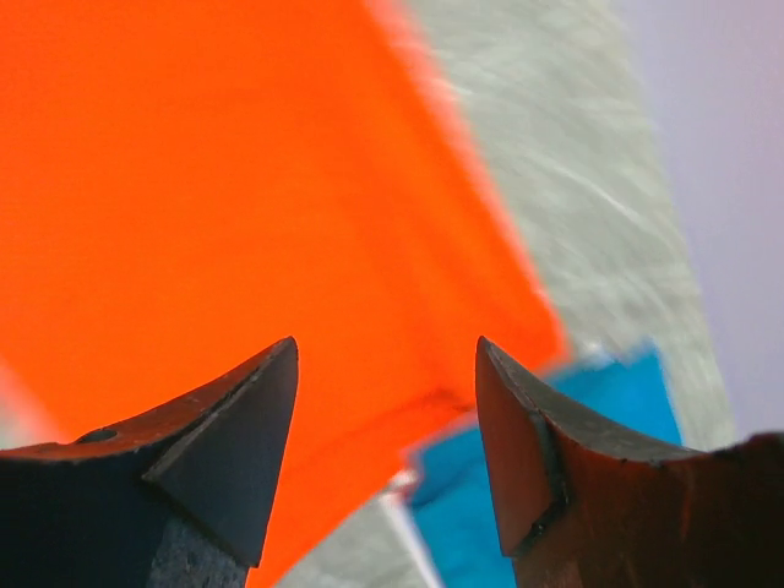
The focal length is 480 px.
1. sideways move needed to align with the orange cloth at [233, 177]?
Something like 10.9 cm left.
2. Estimate how much forward motion is left before the fingertips draw level with the orange cloth at [233, 177].
It's 18.1 cm.
